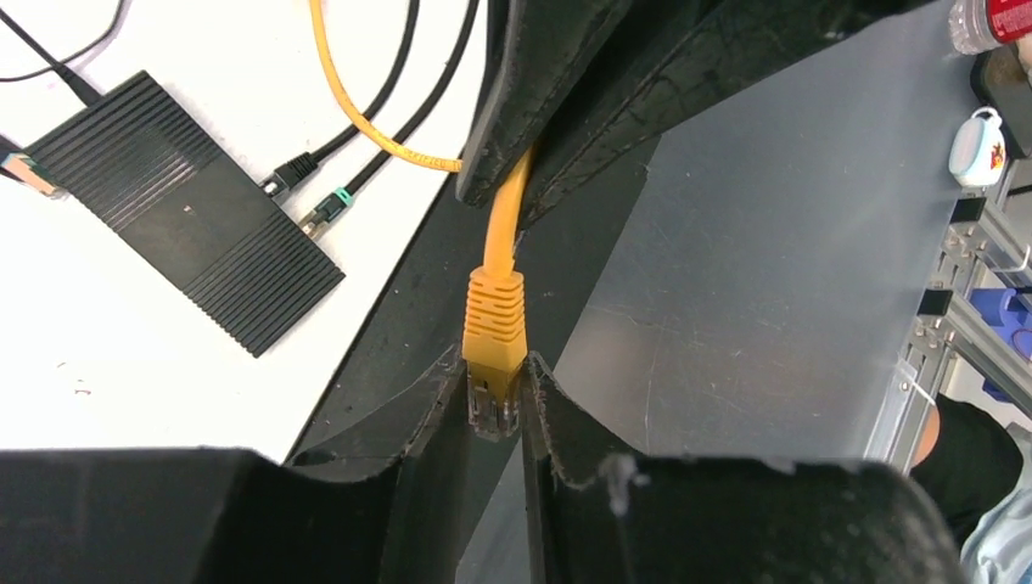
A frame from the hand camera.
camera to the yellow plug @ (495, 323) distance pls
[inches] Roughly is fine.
approx. 5 inches
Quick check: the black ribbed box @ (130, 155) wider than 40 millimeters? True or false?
true
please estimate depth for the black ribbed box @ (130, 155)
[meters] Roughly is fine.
approx. 0.25 meters
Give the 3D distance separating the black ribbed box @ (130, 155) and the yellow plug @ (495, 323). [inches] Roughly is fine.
approx. 10 inches
